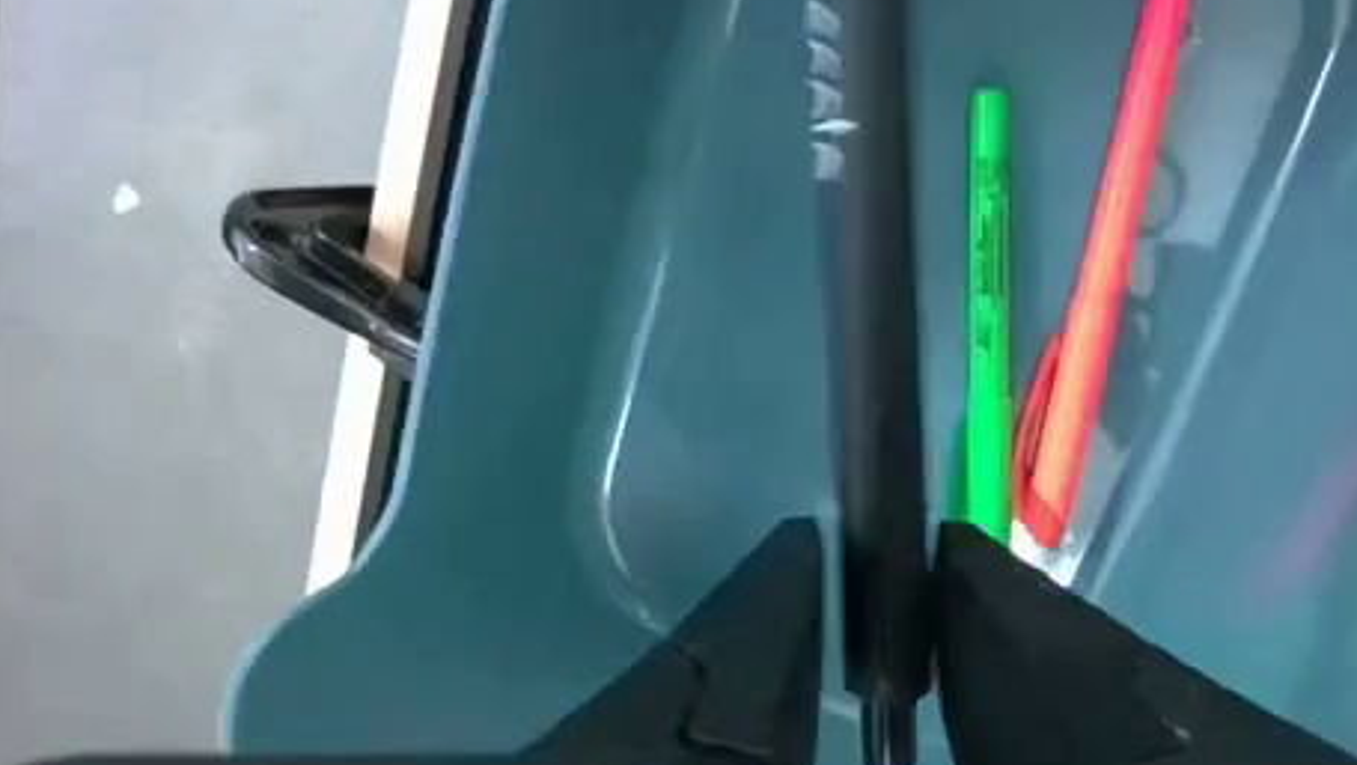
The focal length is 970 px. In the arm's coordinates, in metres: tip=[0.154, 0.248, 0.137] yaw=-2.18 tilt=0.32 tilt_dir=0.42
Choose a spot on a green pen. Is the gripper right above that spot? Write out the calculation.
Green pen: pixel (986, 305)
Going straight down, the gripper lands at: (893, 568)
Gap right in the picture ≈ -0.004 m
Gap up in the picture ≈ 0.018 m
Picture right, in the arm's axes = (cos(yaw), sin(yaw)) = (cos(-2.18), sin(-2.18)) = (-0.572, -0.820)
Picture up, in the arm's axes = (-sin(yaw), cos(yaw)) = (0.820, -0.572)
Move = gap right × picture right + gap up × picture up = -0.004 × (-0.572, -0.820) + 0.018 × (0.820, -0.572) = (0.017, -0.007) m
Target = tip + move = (0.154, 0.248) + (0.017, -0.007) = (0.171, 0.241) m
Length of the move = √(0.017² + (-0.007)²) = 0.018 m
Lined up (within 0.02 m)? 0.018 < 0.02, so yes
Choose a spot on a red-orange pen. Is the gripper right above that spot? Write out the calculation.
Red-orange pen: pixel (1111, 233)
Going straight down, the gripper lands at: (893, 568)
Gap right in the picture ≈ 0.025 m
Gap up in the picture ≈ 0.036 m
Picture right, in the arm's axes = (cos(yaw), sin(yaw)) = (cos(-2.18), sin(-2.18)) = (-0.572, -0.820)
Picture up, in the arm's axes = (-sin(yaw), cos(yaw)) = (0.820, -0.572)
Move = gap right × picture right + gap up × picture up = 0.025 × (-0.572, -0.820) + 0.036 × (0.820, -0.572) = (0.015, -0.041) m
Target = tip + move = (0.154, 0.248) + (0.015, -0.041) = (0.169, 0.207) m
Length of the move = √(0.015² + (-0.041)²) = 0.044 m
Lined up (within 0.02 m)? 0.044 ≥ 0.02, so no
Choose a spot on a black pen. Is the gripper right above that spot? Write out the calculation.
Black pen: pixel (867, 305)
Going straight down, the gripper lands at: (893, 568)
Gap right in the picture ≈ -0.001 m
Gap up in the picture ≈ 0.031 m
Picture right, in the arm's axes = (cos(yaw), sin(yaw)) = (cos(-2.18), sin(-2.18)) = (-0.572, -0.820)
Picture up, in the arm's axes = (-sin(yaw), cos(yaw)) = (0.820, -0.572)
Move = gap right × picture right + gap up × picture up = -0.001 × (-0.572, -0.820) + 0.031 × (0.820, -0.572) = (0.026, -0.017) m
Target = tip + move = (0.154, 0.248) + (0.026, -0.017) = (0.180, 0.231) m
Length of the move = √(0.026² + (-0.017)²) = 0.031 m
Lined up (within 0.02 m)? 0.031 ≥ 0.02, so no
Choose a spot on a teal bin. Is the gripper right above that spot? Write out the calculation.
Teal bin: pixel (590, 331)
Going straight down, the gripper lands at: (893, 568)
Gap right in the picture ≈ -0.110 m
Gap up in the picture ≈ 0.010 m
Picture right, in the arm's axes = (cos(yaw), sin(yaw)) = (cos(-2.18), sin(-2.18)) = (-0.572, -0.820)
Picture up, in the arm's axes = (-sin(yaw), cos(yaw)) = (0.820, -0.572)
Move = gap right × picture right + gap up × picture up = -0.110 × (-0.572, -0.820) + 0.010 × (0.820, -0.572) = (0.071, 0.084) m
Target = tip + move = (0.154, 0.248) + (0.071, 0.084) = (0.225, 0.332) m
Length of the move = √(0.071² + 0.084²) = 0.110 m
Lined up (within 0.02 m)? 0.110 ≥ 0.02, so no
